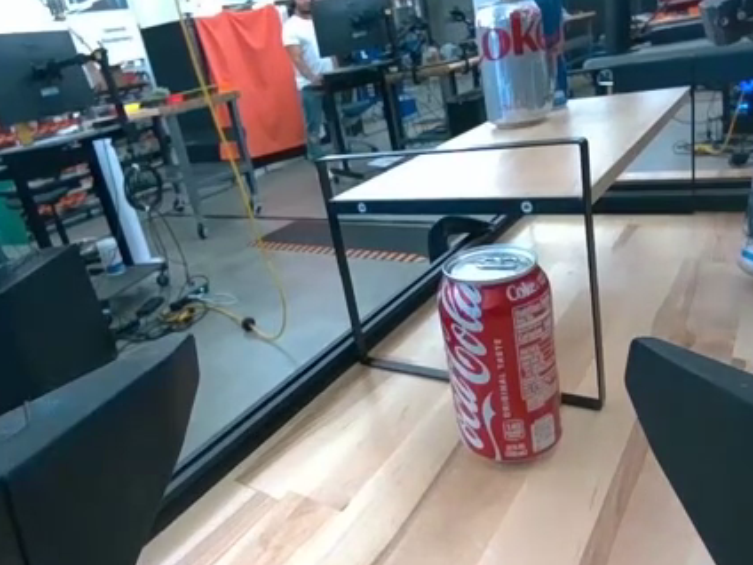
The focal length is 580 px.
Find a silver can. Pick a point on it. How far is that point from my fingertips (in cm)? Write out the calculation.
Where the fingertips would meet: pixel (415, 360), depth ~ 11.0 cm
Silver can: pixel (517, 82), depth ~ 57.7 cm
Forward = object depth - fingertip depth = 57.7 - 11.0 = 46.7 cm
Right of the fingertips ~ 14.6 cm
Down from the fingertips ~ -19.8 cm
Straight-line distance = sqrt(forward**2 + right**2 + down**2) = sqrt(46.7**2 + 14.6**2 + (-19.8)**2) = 52.8 cm
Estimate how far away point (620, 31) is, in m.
1.03
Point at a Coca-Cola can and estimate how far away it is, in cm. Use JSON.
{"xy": [496, 310], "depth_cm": 30.9}
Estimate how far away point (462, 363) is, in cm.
33.4
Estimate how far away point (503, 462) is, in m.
0.35
